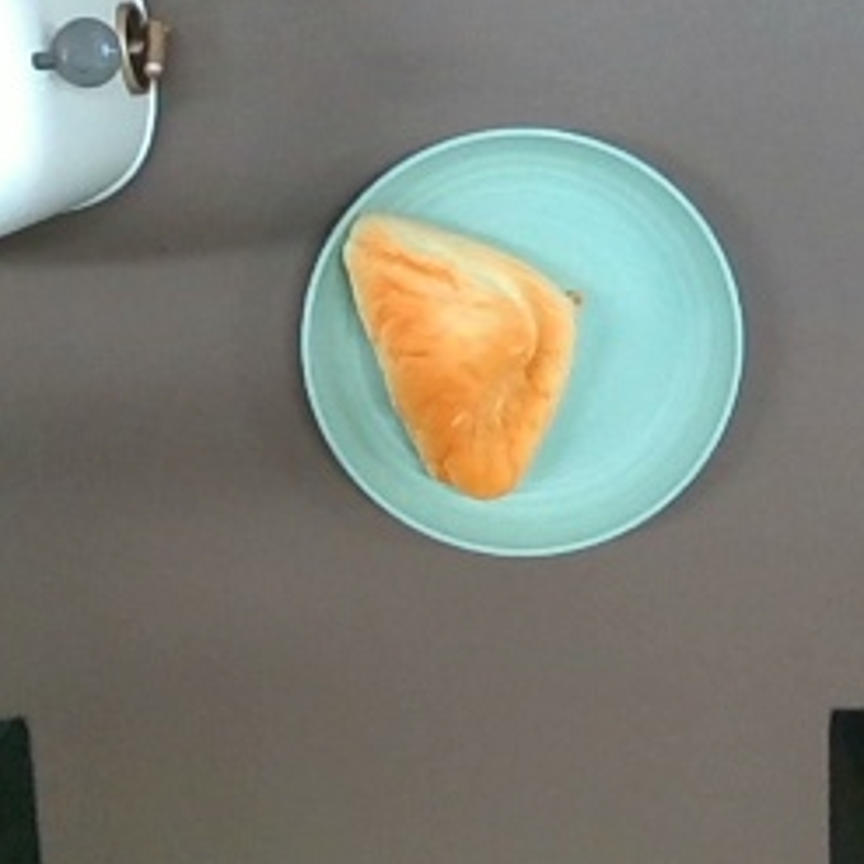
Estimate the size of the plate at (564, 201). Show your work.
True size: about 20.1 cm
Edge pixels: (302, 342), (743, 342)
Size in the image = 743 - 302 = 441 px
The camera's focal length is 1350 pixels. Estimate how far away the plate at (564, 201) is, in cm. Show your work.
Distance = focal length * true size / size in the image = 1350 * 20.1 / 441 = 61.5 cm
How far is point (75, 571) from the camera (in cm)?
65.2
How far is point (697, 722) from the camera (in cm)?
66.3
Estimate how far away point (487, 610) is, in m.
0.654
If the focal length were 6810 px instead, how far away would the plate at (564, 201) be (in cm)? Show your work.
Distance = focal length * true size / size in the image = 6810 * 20.1 / 441 = 310.4 cm
